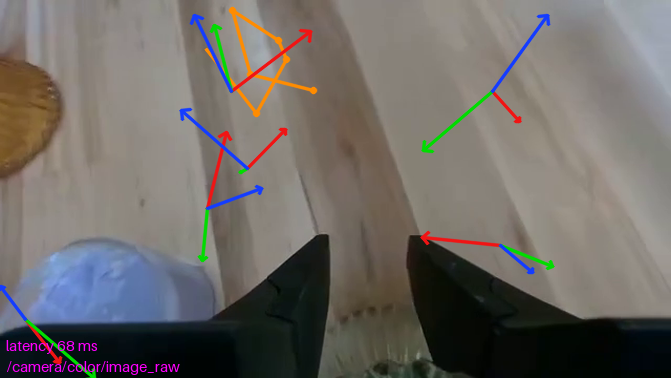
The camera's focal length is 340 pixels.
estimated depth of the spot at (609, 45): 17.2 cm.
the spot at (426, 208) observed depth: 15.2 cm.
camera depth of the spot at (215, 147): 16.7 cm.
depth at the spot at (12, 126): 16.1 cm.
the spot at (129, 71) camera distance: 18.4 cm.
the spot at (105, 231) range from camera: 15.6 cm.
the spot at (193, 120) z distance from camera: 17.2 cm.
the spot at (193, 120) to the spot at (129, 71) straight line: 5.1 cm.
